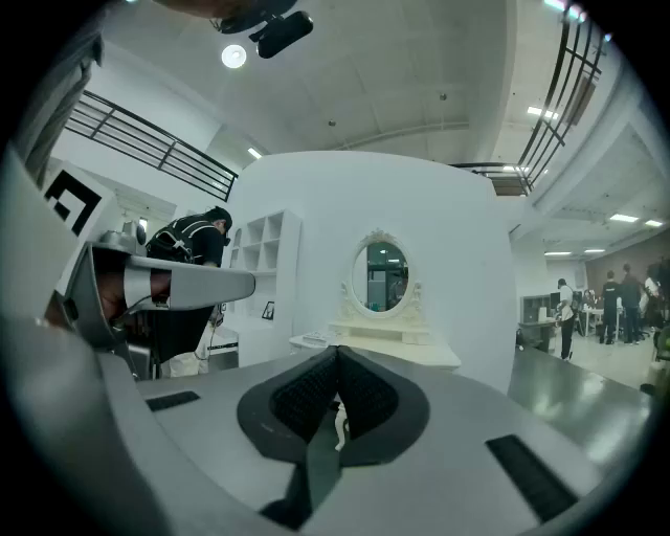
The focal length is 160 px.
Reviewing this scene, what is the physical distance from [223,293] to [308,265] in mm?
1443

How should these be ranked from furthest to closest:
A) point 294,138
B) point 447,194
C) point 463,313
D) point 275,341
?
point 294,138 → point 275,341 → point 447,194 → point 463,313

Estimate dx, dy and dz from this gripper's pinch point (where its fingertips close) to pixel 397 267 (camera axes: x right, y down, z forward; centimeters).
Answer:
(47.4, -5.6, 107.2)

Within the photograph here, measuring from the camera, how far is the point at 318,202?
1.631m

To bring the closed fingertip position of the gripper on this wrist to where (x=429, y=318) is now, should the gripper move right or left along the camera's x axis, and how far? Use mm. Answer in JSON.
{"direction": "right", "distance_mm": 646}

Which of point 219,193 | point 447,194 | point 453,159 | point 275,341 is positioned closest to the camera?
point 447,194

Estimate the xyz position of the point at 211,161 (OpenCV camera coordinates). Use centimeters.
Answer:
(-293.9, -250.0, 271.3)

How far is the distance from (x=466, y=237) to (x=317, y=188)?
1529 mm

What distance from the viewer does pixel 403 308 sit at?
1.058 metres

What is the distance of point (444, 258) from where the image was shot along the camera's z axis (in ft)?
3.302

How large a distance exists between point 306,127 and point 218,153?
2.607 meters

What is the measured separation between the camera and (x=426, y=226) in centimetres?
109.9

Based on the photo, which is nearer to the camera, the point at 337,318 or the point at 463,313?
the point at 463,313

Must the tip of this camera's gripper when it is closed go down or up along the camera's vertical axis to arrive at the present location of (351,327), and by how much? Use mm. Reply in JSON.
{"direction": "down", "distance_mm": 376}

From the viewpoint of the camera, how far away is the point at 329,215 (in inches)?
60.28

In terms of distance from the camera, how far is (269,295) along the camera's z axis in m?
1.687

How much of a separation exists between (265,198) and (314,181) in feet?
2.929

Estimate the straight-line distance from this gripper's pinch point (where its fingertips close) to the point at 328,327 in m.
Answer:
1.134

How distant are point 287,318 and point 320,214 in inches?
43.45

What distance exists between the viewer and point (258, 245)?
1622 mm

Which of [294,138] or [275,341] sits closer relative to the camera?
[275,341]

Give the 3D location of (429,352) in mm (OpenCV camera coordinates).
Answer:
(499, 454, 720)

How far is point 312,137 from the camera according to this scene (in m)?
4.147

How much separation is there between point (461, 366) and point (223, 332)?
179.1 cm

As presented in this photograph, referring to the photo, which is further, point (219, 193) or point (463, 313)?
point (219, 193)

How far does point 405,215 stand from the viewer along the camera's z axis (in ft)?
3.896

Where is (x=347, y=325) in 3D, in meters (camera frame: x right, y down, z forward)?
(0.074, 0.422, 1.124)
